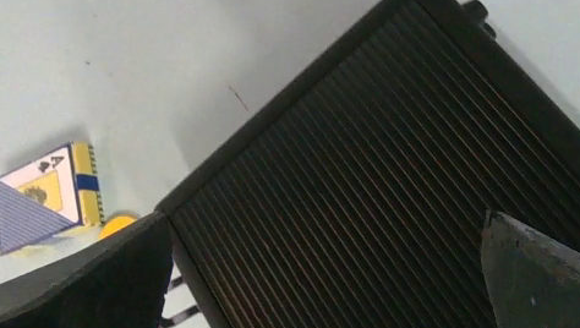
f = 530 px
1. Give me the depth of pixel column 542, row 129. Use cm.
22.0 cm
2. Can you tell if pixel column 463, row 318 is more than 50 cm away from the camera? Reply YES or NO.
NO
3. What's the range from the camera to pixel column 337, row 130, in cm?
26.3 cm
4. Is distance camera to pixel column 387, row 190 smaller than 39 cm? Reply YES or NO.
YES
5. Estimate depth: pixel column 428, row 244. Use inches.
9.3 in
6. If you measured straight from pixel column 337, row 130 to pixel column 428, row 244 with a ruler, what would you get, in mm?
72 mm
